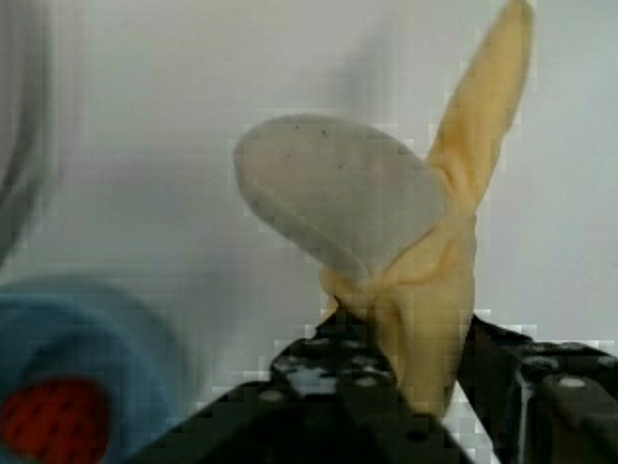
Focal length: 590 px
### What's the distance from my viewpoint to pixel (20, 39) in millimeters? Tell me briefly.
Roughly 247 mm from the viewpoint.

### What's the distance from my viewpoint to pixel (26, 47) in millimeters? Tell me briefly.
Roughly 247 mm from the viewpoint.

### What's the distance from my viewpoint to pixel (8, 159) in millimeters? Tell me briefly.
Roughly 246 mm from the viewpoint.

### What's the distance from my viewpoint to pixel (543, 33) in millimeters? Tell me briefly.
Roughly 247 mm from the viewpoint.

